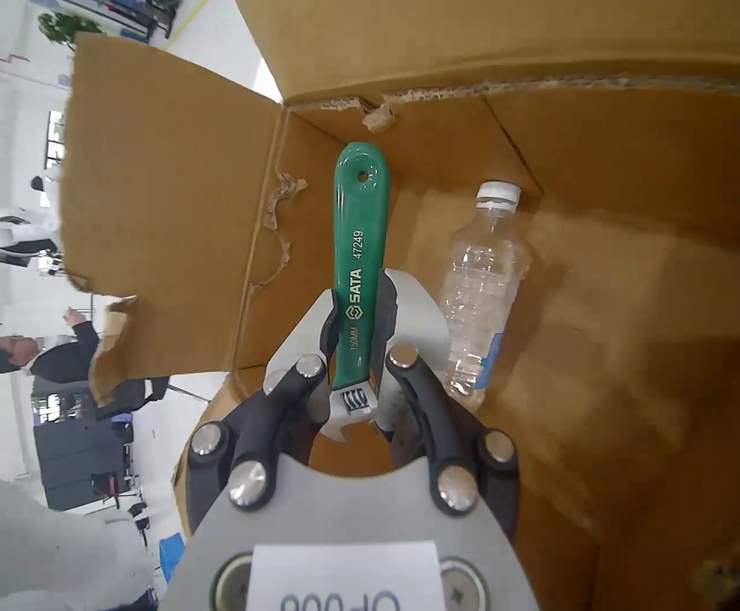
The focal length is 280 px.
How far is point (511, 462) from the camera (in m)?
0.065
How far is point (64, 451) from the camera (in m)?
3.463
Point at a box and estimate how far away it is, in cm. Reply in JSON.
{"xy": [196, 190], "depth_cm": 19.2}
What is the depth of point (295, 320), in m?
0.284
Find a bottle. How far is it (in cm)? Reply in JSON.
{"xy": [487, 260], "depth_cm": 20.7}
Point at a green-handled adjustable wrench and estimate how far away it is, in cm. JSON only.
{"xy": [361, 175], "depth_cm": 10.6}
